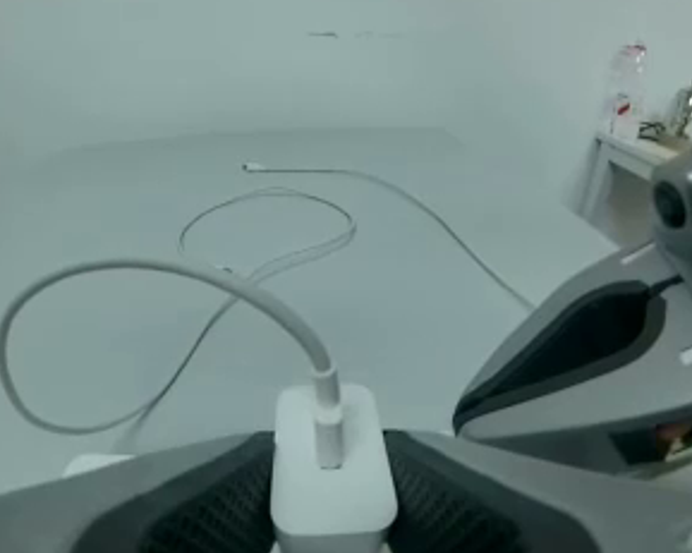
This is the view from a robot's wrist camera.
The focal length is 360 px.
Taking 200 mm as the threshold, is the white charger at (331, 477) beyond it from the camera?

No.

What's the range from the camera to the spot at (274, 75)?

867 mm.

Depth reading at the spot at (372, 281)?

305 mm.

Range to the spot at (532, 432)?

106 mm.

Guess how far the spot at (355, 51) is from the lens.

849 mm.

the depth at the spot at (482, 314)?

266 mm.

